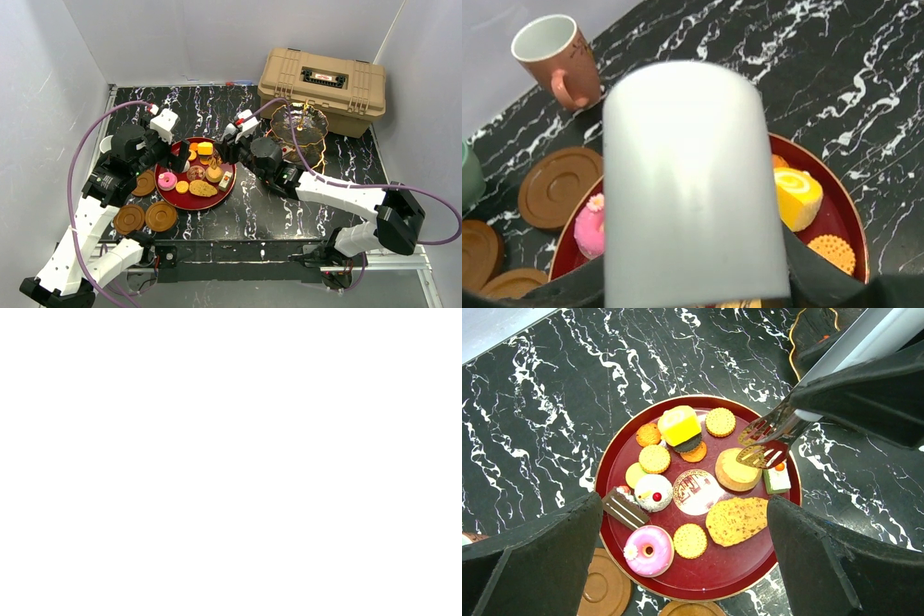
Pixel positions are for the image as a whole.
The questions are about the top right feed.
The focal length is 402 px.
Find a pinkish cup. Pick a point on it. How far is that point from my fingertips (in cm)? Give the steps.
Where the fingertips would meet: pixel (715, 218), depth ~ 14.9 cm
Pinkish cup: pixel (561, 56), depth ~ 45.5 cm
Forward = object depth - fingertip depth = 45.5 - 14.9 = 30.6 cm
Right of the fingertips ~ -19.2 cm
Down from the fingertips ~ -14.8 cm
Distance = sqrt(forward**2 + right**2 + down**2) = sqrt(30.6**2 + (-19.2)**2 + (-14.8)**2) = 39.0 cm
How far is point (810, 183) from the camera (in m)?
0.375
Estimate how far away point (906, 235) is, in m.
0.378
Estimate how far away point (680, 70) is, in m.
0.093
